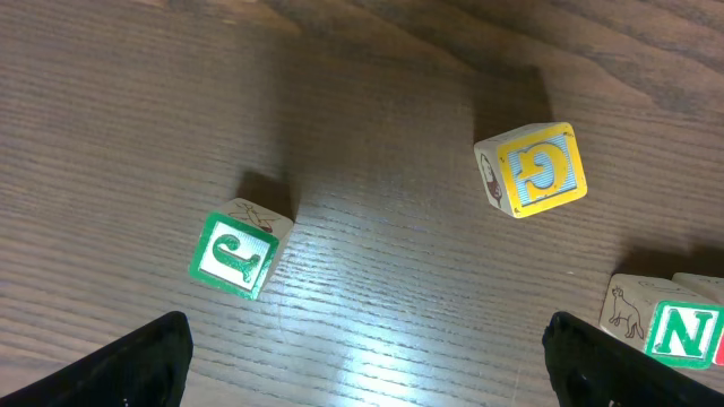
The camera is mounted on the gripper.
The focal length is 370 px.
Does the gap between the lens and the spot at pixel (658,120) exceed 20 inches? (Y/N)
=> N
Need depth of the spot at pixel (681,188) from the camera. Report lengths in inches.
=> about 6.7 inches
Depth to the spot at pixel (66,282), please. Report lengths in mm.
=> about 181 millimeters
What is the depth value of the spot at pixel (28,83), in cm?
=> about 16.4 centimeters
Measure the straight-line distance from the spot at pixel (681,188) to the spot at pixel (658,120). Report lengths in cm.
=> about 3.4 centimeters
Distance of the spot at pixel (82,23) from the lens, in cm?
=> about 15.9 centimeters
